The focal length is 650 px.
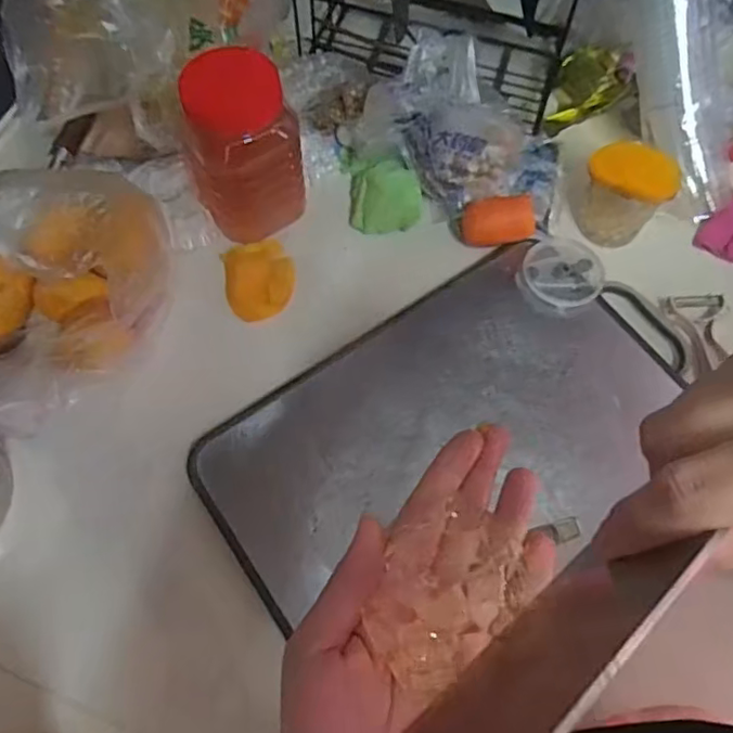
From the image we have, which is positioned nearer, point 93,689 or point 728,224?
point 93,689

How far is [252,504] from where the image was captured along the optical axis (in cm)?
57.5

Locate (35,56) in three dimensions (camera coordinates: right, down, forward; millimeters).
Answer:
(-301, -281, 587)

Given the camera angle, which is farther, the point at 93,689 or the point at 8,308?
the point at 8,308

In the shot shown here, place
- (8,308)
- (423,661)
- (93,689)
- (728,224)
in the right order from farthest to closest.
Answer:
(728,224), (8,308), (93,689), (423,661)

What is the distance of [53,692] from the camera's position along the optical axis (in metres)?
0.52

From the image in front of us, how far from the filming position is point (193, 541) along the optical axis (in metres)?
0.57

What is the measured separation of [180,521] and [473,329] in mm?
329

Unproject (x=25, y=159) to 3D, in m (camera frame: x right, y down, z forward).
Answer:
(-0.367, -0.222, 0.696)

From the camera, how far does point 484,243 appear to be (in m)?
0.67

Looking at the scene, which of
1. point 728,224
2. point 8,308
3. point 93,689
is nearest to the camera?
point 93,689

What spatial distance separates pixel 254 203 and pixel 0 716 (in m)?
0.50

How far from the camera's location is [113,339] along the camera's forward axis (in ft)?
1.88

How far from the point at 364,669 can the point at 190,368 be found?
1.375 feet

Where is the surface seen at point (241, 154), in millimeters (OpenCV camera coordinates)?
(-119, -202, 616)

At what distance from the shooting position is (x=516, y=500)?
0.30 metres

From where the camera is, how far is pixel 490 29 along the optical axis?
791 millimetres

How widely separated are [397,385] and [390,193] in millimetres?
210

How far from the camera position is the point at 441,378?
2.049ft

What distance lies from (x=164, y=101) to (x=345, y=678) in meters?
0.58

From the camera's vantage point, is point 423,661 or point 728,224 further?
point 728,224

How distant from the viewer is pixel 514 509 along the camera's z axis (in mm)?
294

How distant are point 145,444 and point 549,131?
1.852 feet
